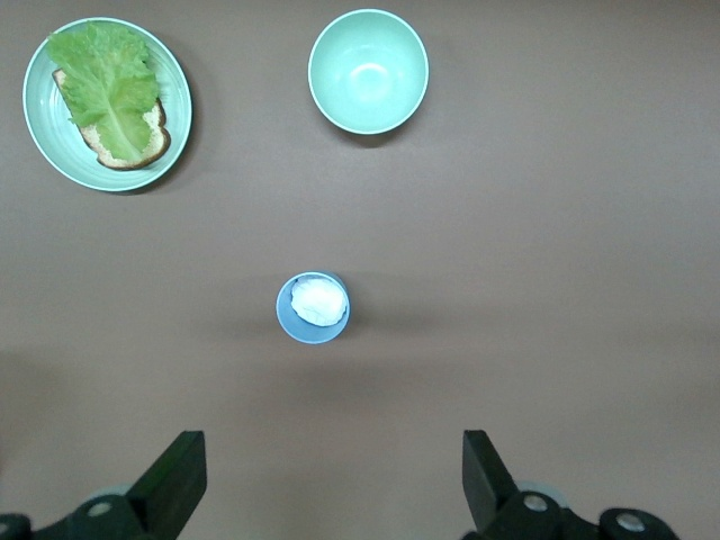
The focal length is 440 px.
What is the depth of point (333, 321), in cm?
56.3
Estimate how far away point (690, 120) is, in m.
0.546
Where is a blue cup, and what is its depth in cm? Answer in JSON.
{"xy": [311, 334], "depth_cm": 54.6}
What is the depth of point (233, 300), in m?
0.576
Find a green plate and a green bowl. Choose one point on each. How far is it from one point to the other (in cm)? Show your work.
Green plate: at (56, 135), depth ~ 53.8 cm
Green bowl: at (368, 72), depth ~ 53.2 cm
Gap in the image plane ~ 39.5 cm
Depth gap = 53.8 - 53.2 = 0.6 cm
Distance = sqrt(gap in the image plane**2 + depth gap**2) = sqrt(39.5**2 + 0.6**2) = 39.5 cm
